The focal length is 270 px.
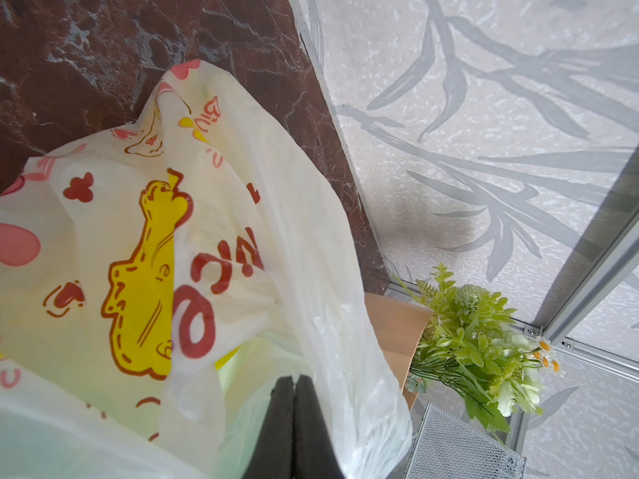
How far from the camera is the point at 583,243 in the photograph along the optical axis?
0.464m

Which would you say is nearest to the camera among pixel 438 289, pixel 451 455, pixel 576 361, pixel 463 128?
pixel 463 128

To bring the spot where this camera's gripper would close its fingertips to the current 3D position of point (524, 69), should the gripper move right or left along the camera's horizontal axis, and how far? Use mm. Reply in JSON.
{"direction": "right", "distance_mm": 230}

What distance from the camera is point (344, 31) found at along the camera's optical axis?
0.357 meters

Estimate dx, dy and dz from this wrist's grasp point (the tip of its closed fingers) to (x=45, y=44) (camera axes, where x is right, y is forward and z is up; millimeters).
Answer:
(-171, 64, 171)

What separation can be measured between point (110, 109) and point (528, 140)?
46.8 centimetres

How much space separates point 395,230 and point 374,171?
0.624 ft

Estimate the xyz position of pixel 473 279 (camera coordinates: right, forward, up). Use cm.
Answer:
(37.6, 70.4, -9.2)

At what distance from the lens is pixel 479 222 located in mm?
535

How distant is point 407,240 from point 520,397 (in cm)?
37.2

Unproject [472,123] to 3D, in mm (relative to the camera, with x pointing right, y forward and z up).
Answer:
(206, 388, 149)

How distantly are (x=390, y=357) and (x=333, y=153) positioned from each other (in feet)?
1.069

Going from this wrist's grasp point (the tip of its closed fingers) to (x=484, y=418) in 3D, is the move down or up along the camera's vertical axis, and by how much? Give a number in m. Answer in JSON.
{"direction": "down", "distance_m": 0.177}

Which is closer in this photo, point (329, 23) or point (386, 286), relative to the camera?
point (329, 23)

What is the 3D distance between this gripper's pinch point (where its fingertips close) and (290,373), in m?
0.068

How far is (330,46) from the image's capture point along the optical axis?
0.381m

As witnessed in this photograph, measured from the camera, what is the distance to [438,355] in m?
0.439

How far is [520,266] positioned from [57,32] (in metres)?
0.736

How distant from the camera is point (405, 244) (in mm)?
719

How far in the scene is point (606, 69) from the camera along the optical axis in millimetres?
285

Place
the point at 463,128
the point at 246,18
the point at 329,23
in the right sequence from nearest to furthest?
the point at 246,18
the point at 329,23
the point at 463,128

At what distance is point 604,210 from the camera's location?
404 millimetres

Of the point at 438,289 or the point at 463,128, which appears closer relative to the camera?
the point at 463,128

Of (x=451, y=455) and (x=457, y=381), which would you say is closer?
(x=457, y=381)

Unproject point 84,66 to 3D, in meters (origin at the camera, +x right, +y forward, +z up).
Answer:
(-0.170, 0.177, 0.118)

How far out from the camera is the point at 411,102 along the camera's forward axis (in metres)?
0.400

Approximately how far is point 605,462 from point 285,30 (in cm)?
94.2
